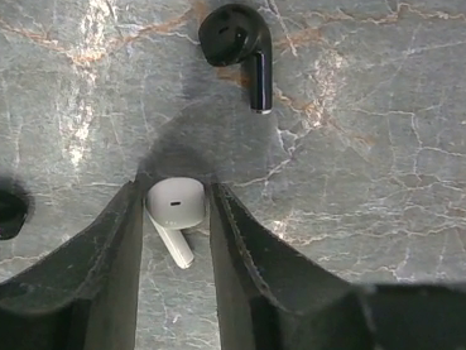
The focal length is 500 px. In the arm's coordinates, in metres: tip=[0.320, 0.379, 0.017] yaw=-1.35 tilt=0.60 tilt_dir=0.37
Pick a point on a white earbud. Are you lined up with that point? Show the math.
White earbud: at (176, 200)
Going straight down, the gripper lands at: (177, 195)
Offset right in the picture ≈ 0.000 m
Offset up in the picture ≈ -0.001 m
Picture right, in the arm's axes = (cos(yaw), sin(yaw)) = (cos(-1.35), sin(-1.35)) = (0.219, -0.976)
Picture up, in the arm's axes = (-sin(yaw), cos(yaw)) = (0.976, 0.219)
Move = offset right * picture right + offset up * picture up = 0.000 * (0.219, -0.976) + (-0.001) * (0.976, 0.219) = (-0.001, 0.000) m
Goal = tip + move = (0.320, 0.379) + (-0.001, 0.000) = (0.319, 0.379) m
Length of the move = sqrt((-0.001)^2 + 0.000^2) = 0.001 m
Lined up (within 0.02 m)? 0.001 < 0.02, so yes
